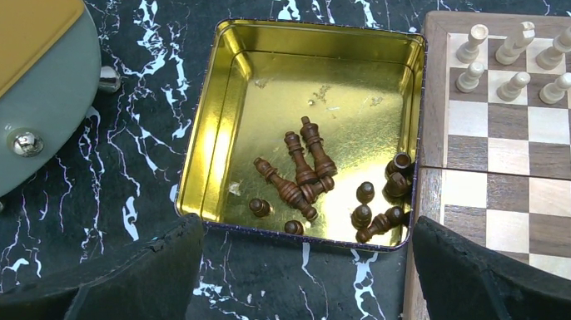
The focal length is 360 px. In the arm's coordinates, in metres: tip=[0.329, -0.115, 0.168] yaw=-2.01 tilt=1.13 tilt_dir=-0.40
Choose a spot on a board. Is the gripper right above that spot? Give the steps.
Board: pixel (545, 179)
Where the gripper would land: (320, 243)
Offset right in the image ≈ 0.169 m
Offset up in the image ≈ 0.049 m
Image right, in the arm's axes = (cos(yaw), sin(yaw)) = (cos(-2.01), sin(-2.01)) = (-0.425, -0.905)
Image up, in the arm's axes = (-sin(yaw), cos(yaw)) = (0.905, -0.425)
Move = offset right · image right + offset up · image up = 0.169 · (-0.425, -0.905) + 0.049 · (0.905, -0.425) = (-0.027, -0.174) m
Target = tip + move = (0.329, -0.115) + (-0.027, -0.174) = (0.302, -0.289) m
Distance to move = √((-0.027)² + (-0.174)²) = 0.176 m
Lined up (within 0.02 m)? 0.176 ≥ 0.02, so no
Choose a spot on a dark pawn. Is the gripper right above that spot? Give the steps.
Dark pawn: pixel (366, 189)
Where the gripper would land: (320, 243)
Offset right in the image ≈ 0.036 m
Offset up in the image ≈ 0.044 m
Image right, in the arm's axes = (cos(yaw), sin(yaw)) = (cos(-2.01), sin(-2.01)) = (-0.425, -0.905)
Image up, in the arm's axes = (-sin(yaw), cos(yaw)) = (0.905, -0.425)
Move = offset right · image right + offset up · image up = 0.036 · (-0.425, -0.905) + 0.044 · (0.905, -0.425) = (0.025, -0.051) m
Target = tip + move = (0.329, -0.115) + (0.025, -0.051) = (0.354, -0.166) m
Distance to move = √(0.025² + (-0.051)²) = 0.057 m
Lined up (within 0.02 m)? 0.057 ≥ 0.02, so no
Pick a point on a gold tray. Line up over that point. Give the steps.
Gold tray: pixel (335, 73)
Where the gripper would land: (320, 243)
Offset right in the image ≈ 0.011 m
Offset up in the image ≈ 0.155 m
Image right, in the arm's axes = (cos(yaw), sin(yaw)) = (cos(-2.01), sin(-2.01)) = (-0.425, -0.905)
Image up, in the arm's axes = (-sin(yaw), cos(yaw)) = (0.905, -0.425)
Move = offset right · image right + offset up · image up = 0.011 · (-0.425, -0.905) + 0.155 · (0.905, -0.425) = (0.136, -0.076) m
Target = tip + move = (0.329, -0.115) + (0.136, -0.076) = (0.465, -0.191) m
Distance to move = √(0.136² + (-0.076)²) = 0.156 m
Lined up before moving (within 0.02 m)? 0.156 ≥ 0.02, so no
